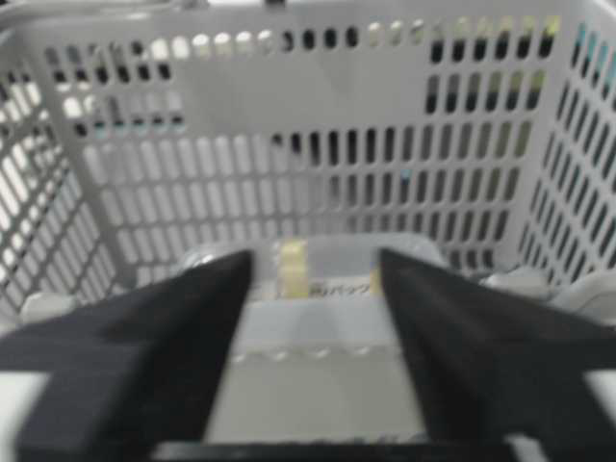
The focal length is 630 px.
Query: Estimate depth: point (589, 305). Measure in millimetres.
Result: roughly 206 mm
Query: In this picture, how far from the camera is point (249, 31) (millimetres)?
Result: roughly 393 mm
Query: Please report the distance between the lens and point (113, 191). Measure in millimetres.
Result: roughly 468 mm
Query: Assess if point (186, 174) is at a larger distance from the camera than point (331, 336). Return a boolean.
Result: true
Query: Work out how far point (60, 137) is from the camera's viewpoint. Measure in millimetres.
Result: roughly 438 mm
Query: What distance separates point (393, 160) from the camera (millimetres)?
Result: roughly 453 mm
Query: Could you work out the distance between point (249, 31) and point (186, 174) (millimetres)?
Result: roughly 119 mm
